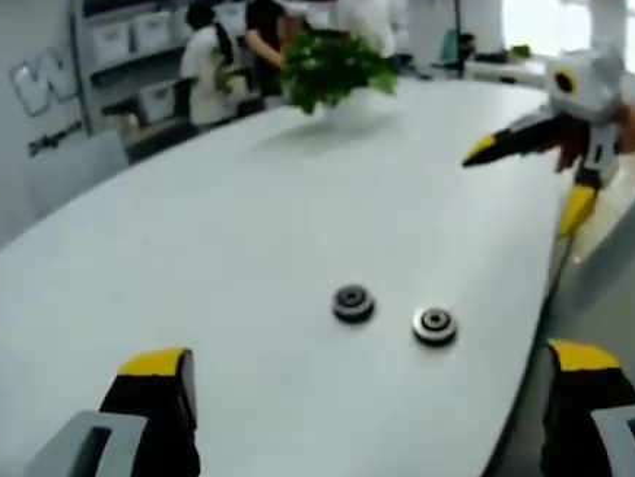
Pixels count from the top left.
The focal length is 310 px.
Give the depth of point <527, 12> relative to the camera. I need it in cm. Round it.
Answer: Around 287cm
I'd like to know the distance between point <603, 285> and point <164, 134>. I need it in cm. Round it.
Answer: Around 275cm
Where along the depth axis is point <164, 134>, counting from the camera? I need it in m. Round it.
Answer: Around 2.27m
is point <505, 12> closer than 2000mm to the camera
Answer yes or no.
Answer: No
